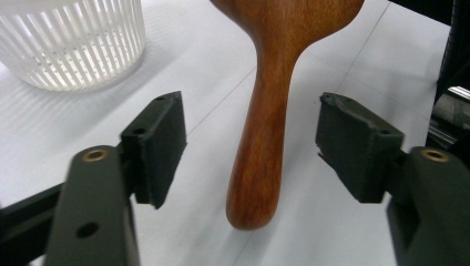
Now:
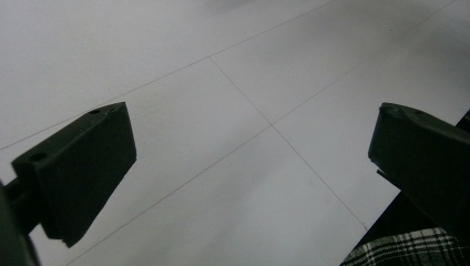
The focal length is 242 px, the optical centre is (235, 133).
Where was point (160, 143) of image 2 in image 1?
out of view
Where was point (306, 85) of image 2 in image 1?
[230, 235]
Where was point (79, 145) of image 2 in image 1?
on the gripper
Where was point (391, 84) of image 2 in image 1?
[332, 186]
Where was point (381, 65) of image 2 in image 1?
[315, 161]
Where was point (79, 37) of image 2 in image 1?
out of view
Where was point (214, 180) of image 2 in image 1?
out of view
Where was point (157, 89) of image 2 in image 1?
out of view
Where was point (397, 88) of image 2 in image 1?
[339, 189]
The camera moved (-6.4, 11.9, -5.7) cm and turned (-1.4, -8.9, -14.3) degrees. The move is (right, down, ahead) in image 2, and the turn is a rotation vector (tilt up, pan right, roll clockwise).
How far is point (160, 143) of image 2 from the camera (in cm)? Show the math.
Same point in image 1: out of view, so can't triangulate
Estimated depth ≈ 18.5 cm
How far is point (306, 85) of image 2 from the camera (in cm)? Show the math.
Same point in image 1: (230, 235)
Lens distortion: small
Without the rotation = (230, 235) rotated by (1.4, 8.9, 14.3) degrees = (243, 229)
Disparity in y = 229 − 85 = 144 px
Pixels from centre = 229 − 133 = 96 px
Depth = (focal length × move down − pixels from centre × move ahead) / disparity = (242 × 11.9 − 96 × (-5.7)) / 144 = (2879.8 − (-547.2)) / 144 = 3427 / 144 = 23.8 cm
